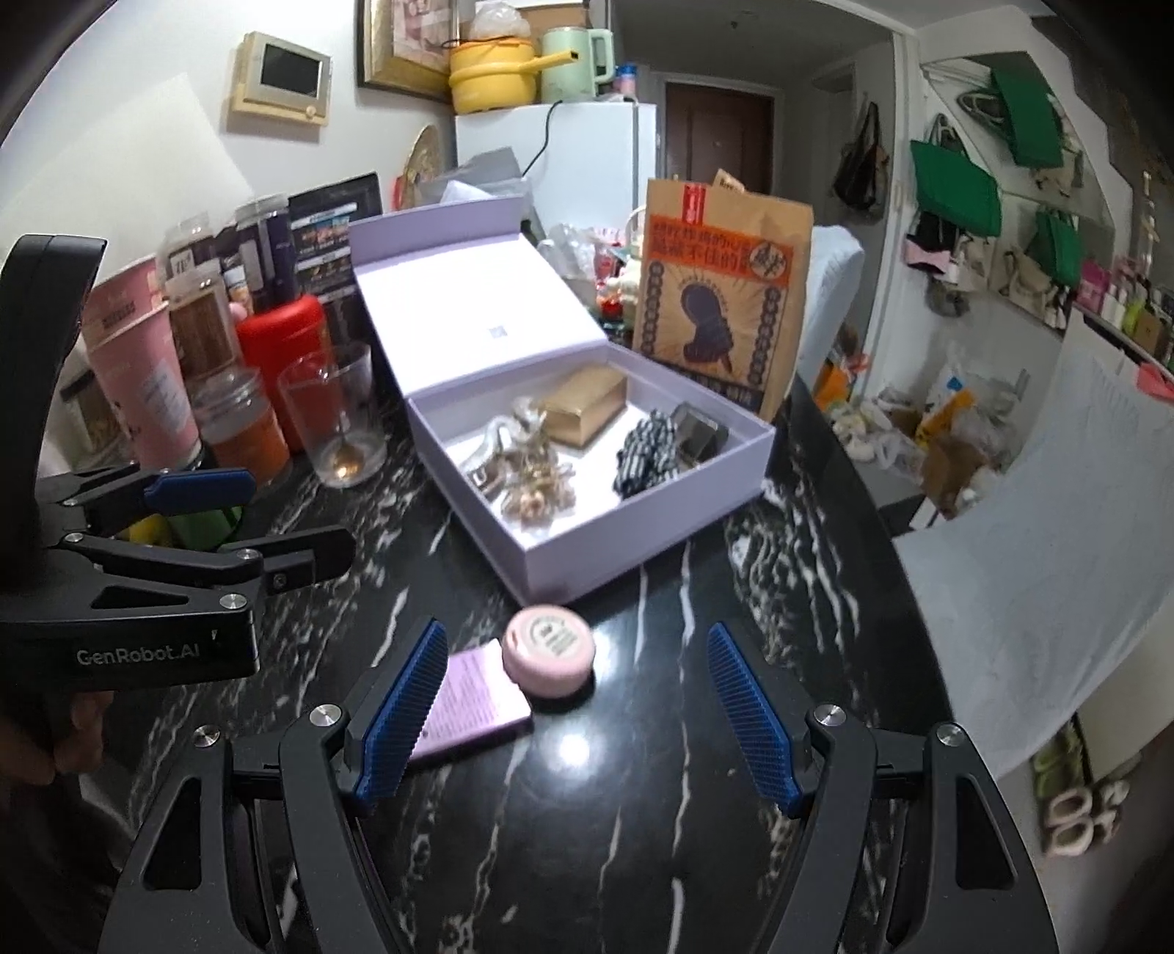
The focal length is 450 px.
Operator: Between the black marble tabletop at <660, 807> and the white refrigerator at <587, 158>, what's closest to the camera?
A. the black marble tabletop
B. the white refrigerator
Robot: A
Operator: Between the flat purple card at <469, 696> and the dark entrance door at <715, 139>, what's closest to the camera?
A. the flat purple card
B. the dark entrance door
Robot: A
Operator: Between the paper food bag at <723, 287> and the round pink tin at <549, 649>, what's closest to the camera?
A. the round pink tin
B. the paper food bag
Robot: A
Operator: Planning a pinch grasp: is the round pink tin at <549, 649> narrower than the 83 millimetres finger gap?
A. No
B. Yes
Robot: B
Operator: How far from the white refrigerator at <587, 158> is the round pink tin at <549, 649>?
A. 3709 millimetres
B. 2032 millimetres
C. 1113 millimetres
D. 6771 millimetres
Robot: C
